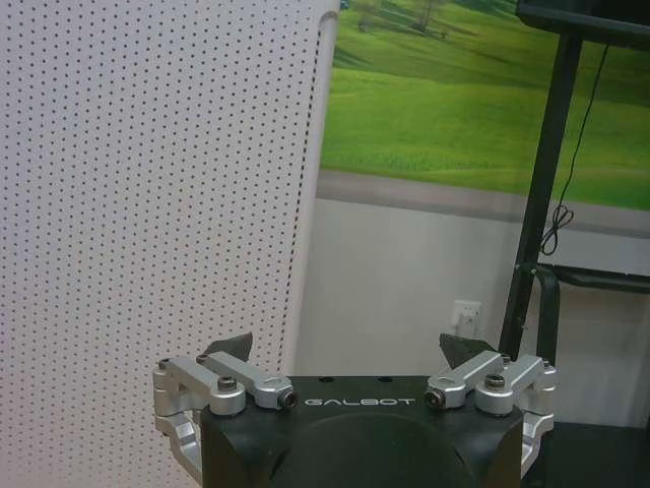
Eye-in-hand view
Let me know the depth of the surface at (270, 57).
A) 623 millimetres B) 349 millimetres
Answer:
A
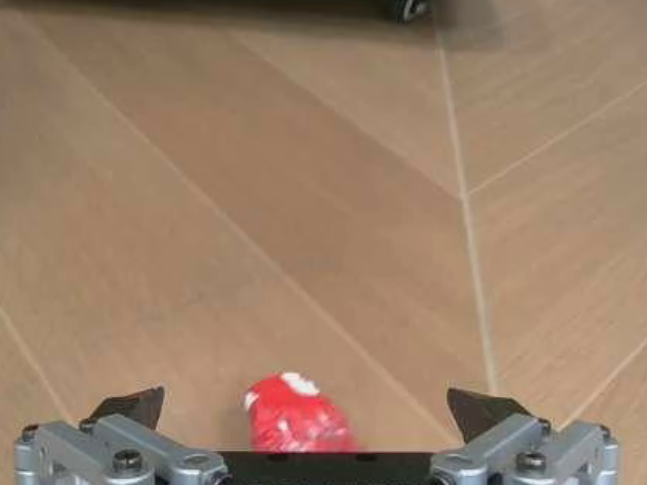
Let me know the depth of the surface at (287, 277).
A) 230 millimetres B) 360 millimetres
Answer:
B
